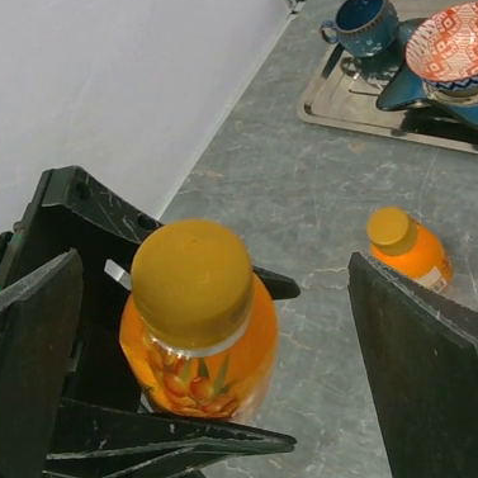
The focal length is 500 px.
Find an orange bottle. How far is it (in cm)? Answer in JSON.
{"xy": [200, 323], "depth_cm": 15.4}
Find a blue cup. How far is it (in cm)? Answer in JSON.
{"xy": [364, 25], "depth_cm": 66.9}
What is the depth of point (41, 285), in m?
0.115
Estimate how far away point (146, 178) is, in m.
0.857
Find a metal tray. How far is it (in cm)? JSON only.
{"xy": [339, 99], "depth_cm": 71.5}
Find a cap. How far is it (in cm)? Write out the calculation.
Position in the image: (192, 266)
Opposite edges: (188, 219), (196, 348)
Size in pixels = sqrt((196 - 188)^2 + (348 - 219)^2) = 129 px
Physical size: about 4.3 cm
Distance = focal length * physical size / size in pixels = 500 * 4.3 / 129 = 16.7 cm
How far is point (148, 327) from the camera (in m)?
0.163
